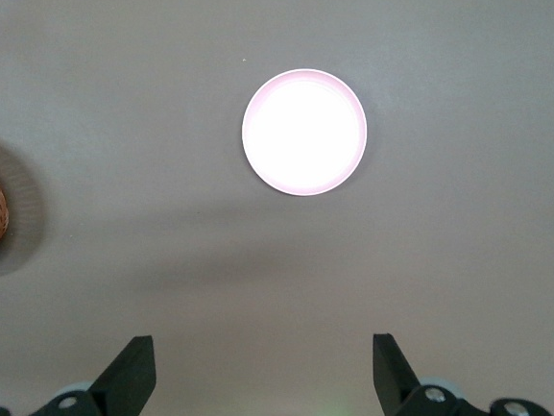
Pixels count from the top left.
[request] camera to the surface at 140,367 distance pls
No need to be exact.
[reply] approx. 138 mm
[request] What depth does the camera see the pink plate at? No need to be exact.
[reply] approx. 598 mm
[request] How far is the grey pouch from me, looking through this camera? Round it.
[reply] can't see any grey pouch
